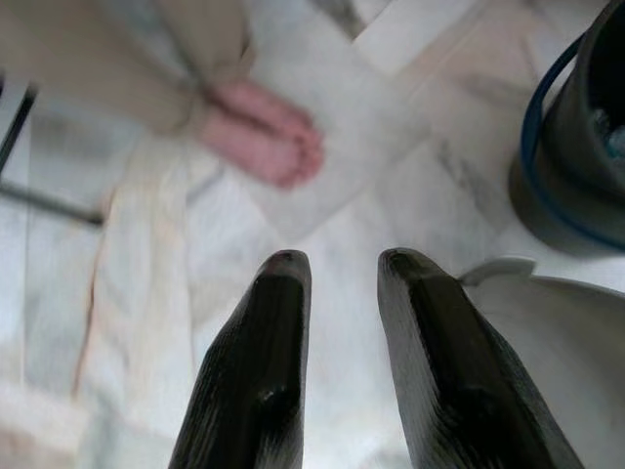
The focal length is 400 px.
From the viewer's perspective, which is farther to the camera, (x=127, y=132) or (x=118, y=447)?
(x=127, y=132)

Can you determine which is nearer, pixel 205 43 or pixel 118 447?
pixel 205 43

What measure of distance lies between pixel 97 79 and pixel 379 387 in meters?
0.56

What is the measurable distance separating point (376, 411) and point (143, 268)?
473 millimetres

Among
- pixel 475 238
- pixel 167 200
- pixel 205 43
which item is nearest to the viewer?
pixel 205 43

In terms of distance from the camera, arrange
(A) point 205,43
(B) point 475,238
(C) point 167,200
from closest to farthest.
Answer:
1. (A) point 205,43
2. (B) point 475,238
3. (C) point 167,200

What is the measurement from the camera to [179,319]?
0.69 metres

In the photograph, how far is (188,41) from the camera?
20.18 inches

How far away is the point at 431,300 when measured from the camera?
0.07m

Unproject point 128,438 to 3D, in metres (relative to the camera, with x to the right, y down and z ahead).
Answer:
(-0.314, 0.348, 0.670)

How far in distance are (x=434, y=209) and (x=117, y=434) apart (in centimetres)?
65.3

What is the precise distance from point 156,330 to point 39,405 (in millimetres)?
255

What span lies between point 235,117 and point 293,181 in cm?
14.1

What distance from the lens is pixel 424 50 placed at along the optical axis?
27.68 inches

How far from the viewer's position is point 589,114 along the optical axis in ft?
1.17

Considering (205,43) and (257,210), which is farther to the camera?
(257,210)

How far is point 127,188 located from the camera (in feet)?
2.52

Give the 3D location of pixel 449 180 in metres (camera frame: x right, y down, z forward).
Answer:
(0.223, -0.086, 0.653)

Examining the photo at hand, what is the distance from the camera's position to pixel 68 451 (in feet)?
2.25

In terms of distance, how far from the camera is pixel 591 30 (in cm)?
38.7

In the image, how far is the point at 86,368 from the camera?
70.9cm

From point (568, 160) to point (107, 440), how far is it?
0.79m

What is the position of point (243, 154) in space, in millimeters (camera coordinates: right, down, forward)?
(-118, -130, 667)
